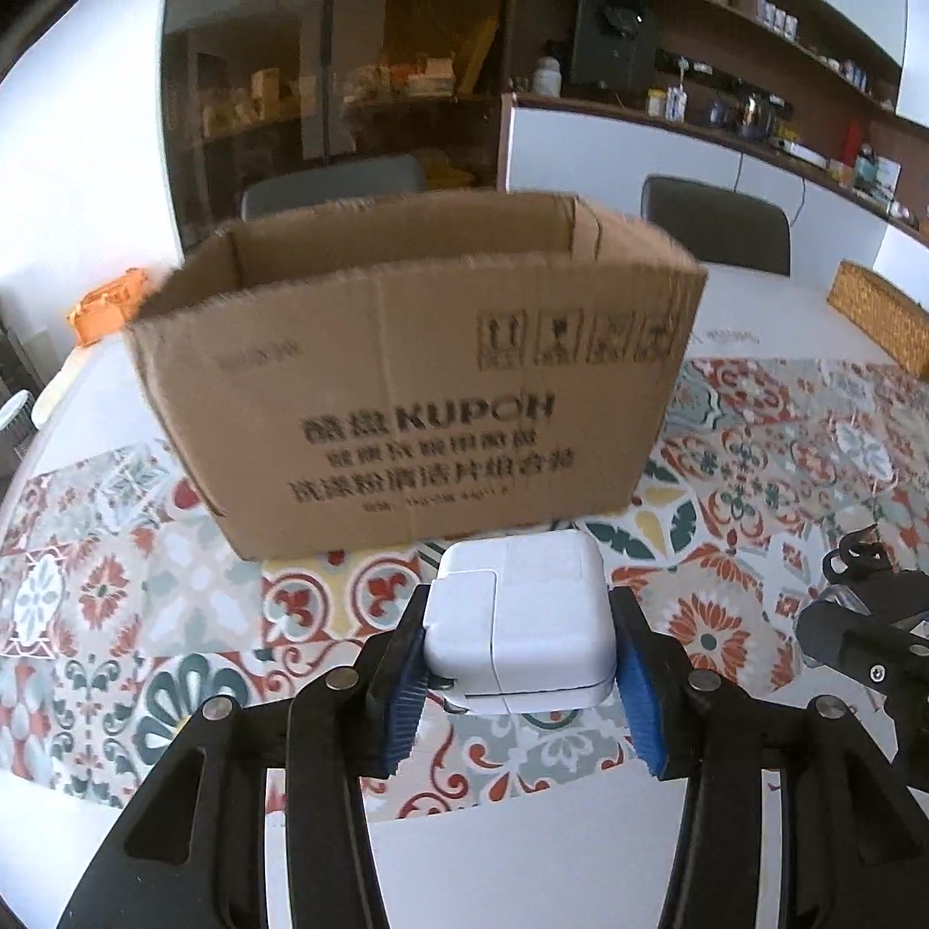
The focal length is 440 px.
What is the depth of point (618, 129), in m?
0.77
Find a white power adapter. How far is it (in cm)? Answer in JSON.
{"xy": [524, 629], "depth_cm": 8.9}
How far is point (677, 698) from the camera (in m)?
0.07
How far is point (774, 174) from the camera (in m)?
0.88
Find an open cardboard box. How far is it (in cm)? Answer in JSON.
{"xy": [414, 401], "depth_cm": 16.2}
